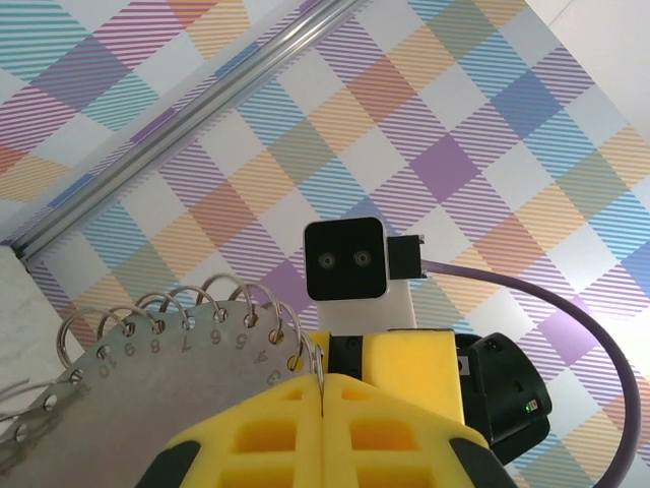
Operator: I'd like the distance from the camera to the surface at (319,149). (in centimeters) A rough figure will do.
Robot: It's 70 centimeters away.
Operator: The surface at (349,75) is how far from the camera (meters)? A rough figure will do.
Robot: The surface at (349,75) sits about 0.70 meters away.
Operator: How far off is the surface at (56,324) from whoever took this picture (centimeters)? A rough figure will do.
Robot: 61 centimeters from the camera.
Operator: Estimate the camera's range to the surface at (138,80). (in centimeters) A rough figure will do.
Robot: Roughly 55 centimeters.
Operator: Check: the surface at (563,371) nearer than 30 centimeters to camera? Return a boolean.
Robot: False
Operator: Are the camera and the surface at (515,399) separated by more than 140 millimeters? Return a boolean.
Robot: True
